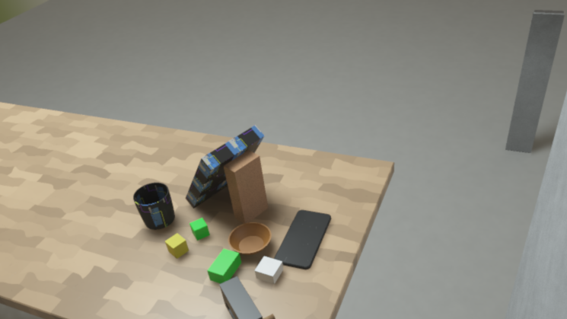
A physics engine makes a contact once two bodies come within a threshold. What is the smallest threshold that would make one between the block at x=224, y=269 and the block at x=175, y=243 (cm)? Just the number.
8.2
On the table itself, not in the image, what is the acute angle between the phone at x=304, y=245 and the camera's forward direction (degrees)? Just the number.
25
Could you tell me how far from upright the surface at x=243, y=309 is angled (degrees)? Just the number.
90
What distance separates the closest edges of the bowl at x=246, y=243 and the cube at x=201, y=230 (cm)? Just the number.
5.5
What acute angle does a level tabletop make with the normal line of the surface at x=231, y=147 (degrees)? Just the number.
55
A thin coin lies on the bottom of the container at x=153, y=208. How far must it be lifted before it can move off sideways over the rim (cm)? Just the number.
7.0
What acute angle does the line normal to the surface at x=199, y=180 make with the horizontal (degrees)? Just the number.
0
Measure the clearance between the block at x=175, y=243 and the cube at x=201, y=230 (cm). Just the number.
2.6
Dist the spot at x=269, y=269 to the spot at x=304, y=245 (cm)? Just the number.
9.3
